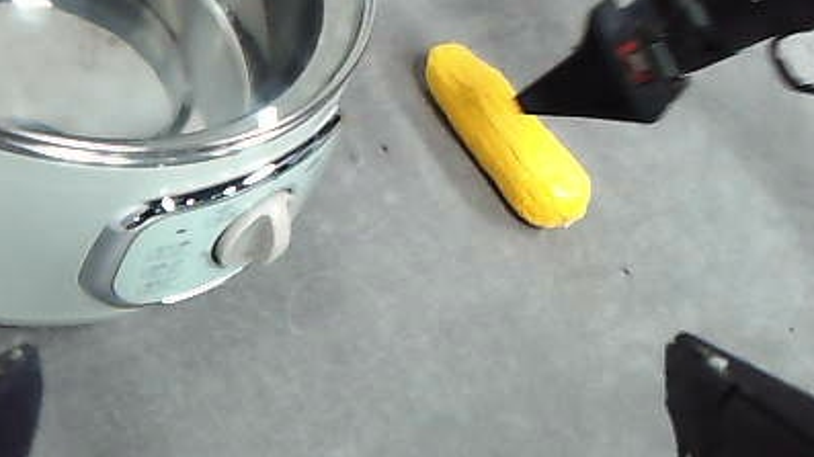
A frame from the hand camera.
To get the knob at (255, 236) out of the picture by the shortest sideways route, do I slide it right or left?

left

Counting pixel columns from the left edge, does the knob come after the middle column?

no

